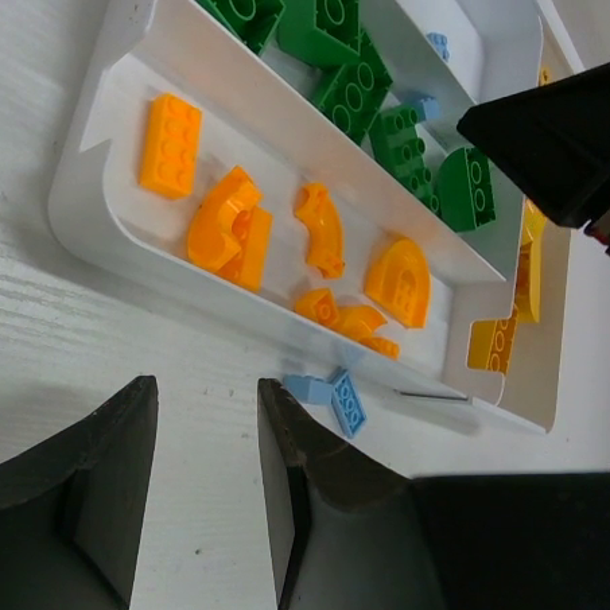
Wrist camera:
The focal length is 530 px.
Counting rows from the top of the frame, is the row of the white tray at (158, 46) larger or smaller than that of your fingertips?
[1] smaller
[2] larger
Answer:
1
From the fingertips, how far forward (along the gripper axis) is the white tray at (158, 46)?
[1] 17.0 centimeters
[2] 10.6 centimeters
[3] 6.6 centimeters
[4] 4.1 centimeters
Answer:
2
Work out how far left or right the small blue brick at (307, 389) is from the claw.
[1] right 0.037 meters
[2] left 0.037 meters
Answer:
1
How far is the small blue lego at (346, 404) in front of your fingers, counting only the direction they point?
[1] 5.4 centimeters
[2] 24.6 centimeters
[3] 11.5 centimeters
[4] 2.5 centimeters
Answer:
1
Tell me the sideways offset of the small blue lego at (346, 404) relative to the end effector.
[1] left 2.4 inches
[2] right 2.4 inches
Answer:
2
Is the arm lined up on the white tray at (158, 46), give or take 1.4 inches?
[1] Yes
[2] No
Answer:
2
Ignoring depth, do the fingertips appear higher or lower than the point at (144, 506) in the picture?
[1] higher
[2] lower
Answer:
1
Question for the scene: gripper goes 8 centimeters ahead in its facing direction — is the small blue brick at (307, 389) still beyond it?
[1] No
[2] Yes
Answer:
1
